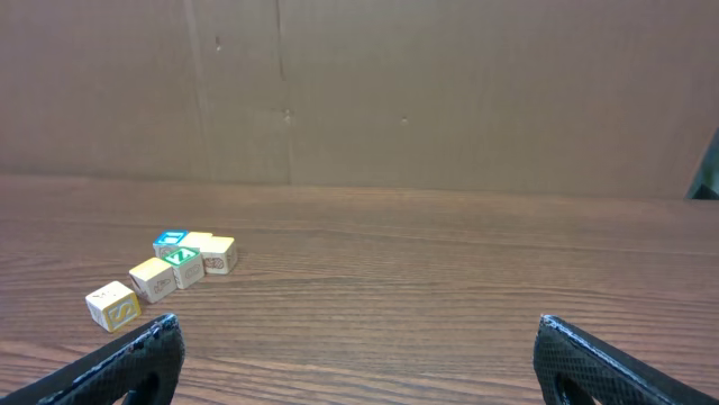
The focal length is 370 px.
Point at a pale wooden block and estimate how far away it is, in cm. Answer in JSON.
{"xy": [183, 259], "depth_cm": 39.0}
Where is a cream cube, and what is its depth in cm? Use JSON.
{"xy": [151, 275], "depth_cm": 36.4}
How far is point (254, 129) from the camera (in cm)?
61.5
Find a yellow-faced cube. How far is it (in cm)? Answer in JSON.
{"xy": [114, 304], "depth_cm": 32.9}
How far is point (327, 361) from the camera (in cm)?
30.7
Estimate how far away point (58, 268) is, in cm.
42.3
